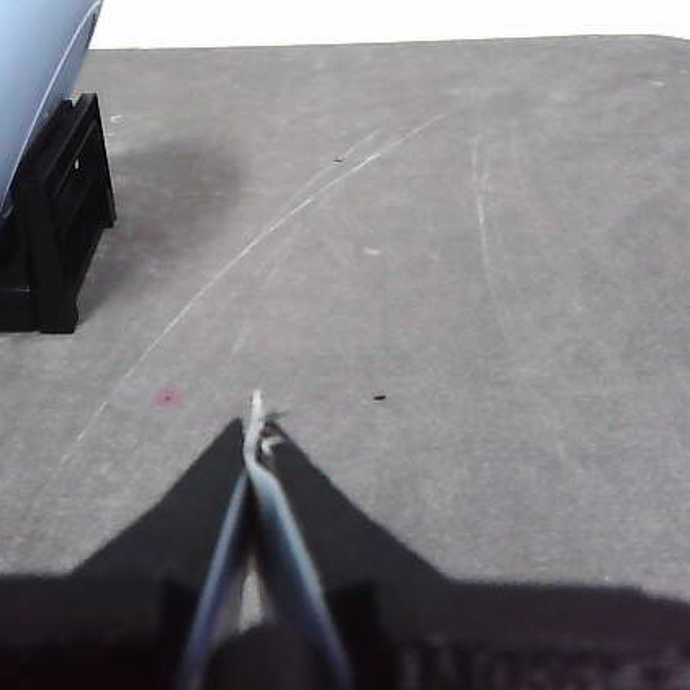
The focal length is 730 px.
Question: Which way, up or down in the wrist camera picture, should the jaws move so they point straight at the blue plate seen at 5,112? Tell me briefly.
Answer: Up, toward the blue plate seen at 5,112.

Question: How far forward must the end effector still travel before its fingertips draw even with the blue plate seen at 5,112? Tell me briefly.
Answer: Something like 17.2 centimetres.

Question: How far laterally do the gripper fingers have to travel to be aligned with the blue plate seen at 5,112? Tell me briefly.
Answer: Around 9.4 centimetres left.

